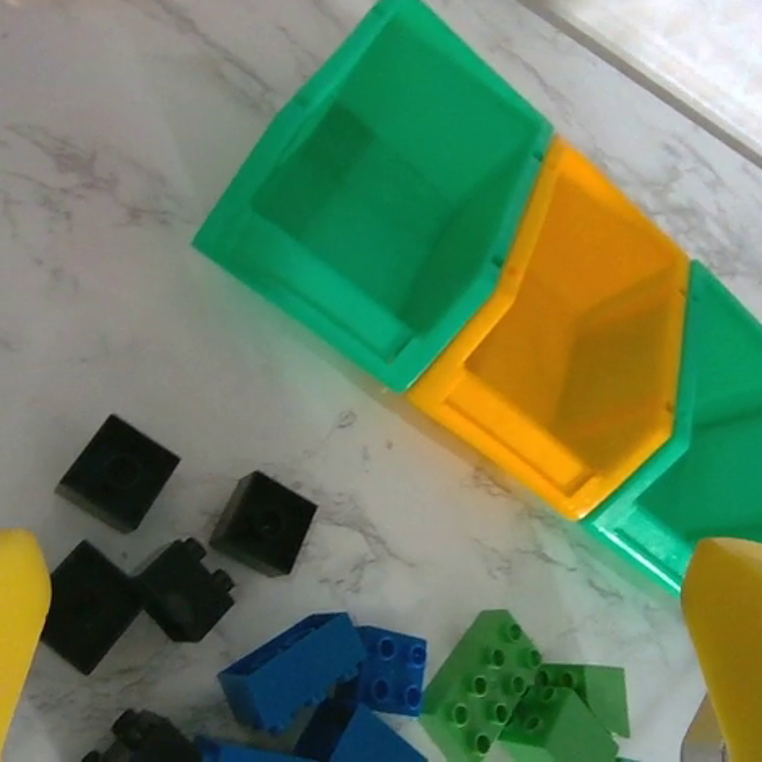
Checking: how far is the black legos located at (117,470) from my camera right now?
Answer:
~9.3 in
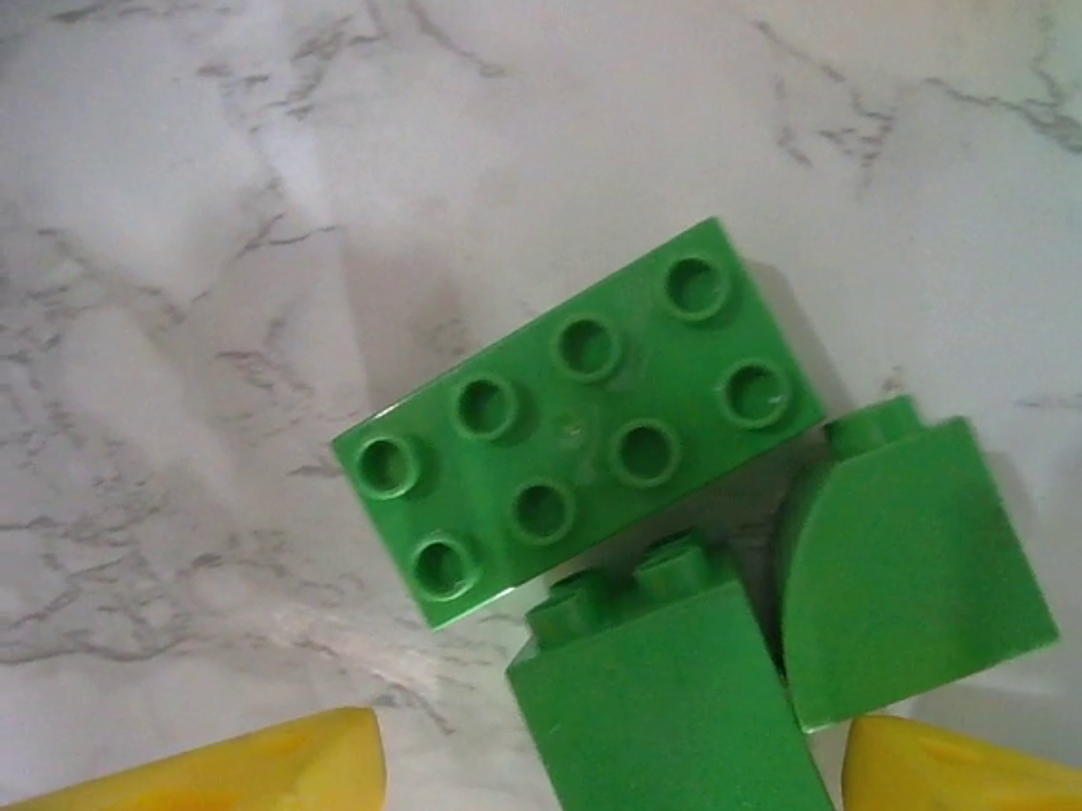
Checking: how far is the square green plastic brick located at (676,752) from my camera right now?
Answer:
~3.6 in
